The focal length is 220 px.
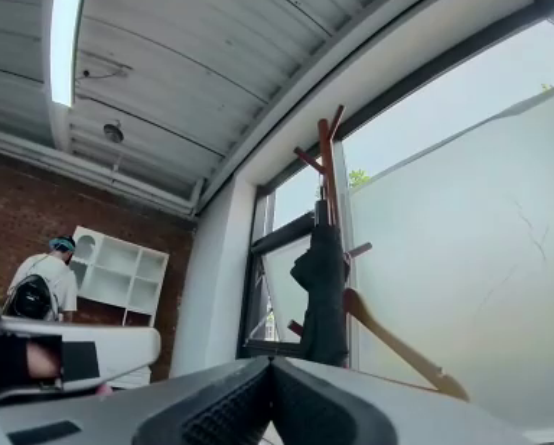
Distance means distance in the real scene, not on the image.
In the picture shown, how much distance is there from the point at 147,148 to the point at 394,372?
107.27 inches

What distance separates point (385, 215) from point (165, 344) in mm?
2427

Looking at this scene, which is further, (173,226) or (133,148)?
(173,226)

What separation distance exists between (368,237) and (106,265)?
2.256m

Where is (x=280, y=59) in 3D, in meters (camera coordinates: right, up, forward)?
(0.031, 1.156, 1.393)

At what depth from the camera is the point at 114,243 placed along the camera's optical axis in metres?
1.843

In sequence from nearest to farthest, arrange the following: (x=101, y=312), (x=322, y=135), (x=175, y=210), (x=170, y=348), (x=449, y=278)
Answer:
1. (x=322, y=135)
2. (x=449, y=278)
3. (x=101, y=312)
4. (x=170, y=348)
5. (x=175, y=210)

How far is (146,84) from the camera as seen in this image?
1502 millimetres

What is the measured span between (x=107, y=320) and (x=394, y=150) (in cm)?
272.5

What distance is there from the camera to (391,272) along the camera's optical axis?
91.5 centimetres

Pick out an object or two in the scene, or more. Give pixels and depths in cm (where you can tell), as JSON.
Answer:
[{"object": "reddish-brown wooden coat stand", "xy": [328, 162], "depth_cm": 52.3}, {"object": "frosted window", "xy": [501, 234]}, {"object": "black folded umbrella", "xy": [322, 292], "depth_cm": 32.4}, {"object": "person", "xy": [61, 272]}]

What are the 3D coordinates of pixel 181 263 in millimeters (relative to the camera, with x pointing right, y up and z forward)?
(-1153, -477, 2441)

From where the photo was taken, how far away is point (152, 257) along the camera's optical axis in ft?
6.829

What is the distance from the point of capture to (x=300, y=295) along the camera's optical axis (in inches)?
56.39

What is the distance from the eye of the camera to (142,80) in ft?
4.796

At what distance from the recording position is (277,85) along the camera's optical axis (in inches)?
61.82

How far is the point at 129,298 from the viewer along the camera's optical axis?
5.723 ft
